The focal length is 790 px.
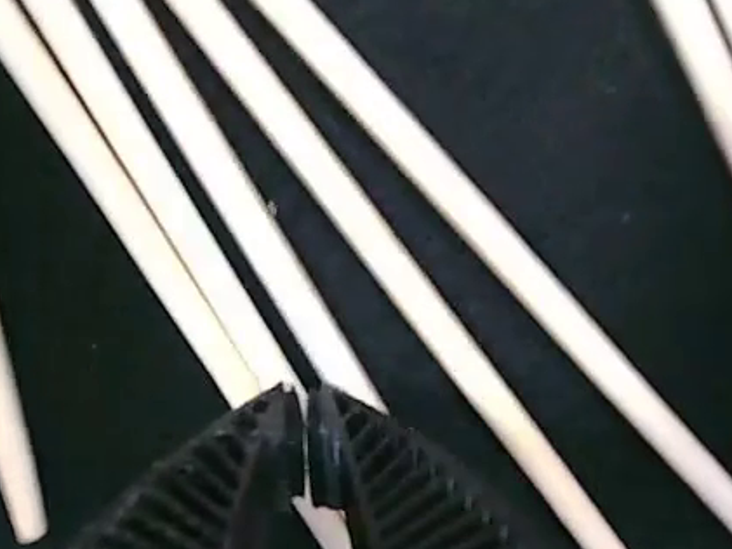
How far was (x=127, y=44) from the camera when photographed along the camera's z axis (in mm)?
119

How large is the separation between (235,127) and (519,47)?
0.045 meters

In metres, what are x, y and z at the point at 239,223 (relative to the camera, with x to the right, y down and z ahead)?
(-0.020, -0.008, 0.125)

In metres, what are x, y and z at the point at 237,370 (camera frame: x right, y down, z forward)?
(-0.022, 0.016, 0.132)

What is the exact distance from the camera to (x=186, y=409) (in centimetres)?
13.5

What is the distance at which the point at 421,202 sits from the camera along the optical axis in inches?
4.94

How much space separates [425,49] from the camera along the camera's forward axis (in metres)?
0.120

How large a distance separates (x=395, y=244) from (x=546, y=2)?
0.042 meters

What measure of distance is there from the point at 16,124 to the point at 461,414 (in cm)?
8.5

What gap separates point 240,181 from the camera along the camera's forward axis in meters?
0.124

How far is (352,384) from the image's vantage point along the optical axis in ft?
0.436

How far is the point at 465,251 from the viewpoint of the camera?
12.8 centimetres

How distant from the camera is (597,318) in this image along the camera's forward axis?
131 mm

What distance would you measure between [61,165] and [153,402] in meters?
0.042

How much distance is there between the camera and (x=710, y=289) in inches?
5.10

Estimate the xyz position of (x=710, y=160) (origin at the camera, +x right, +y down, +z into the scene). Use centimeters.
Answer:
(5.4, -1.8, 12.5)

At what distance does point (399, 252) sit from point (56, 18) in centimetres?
6.2
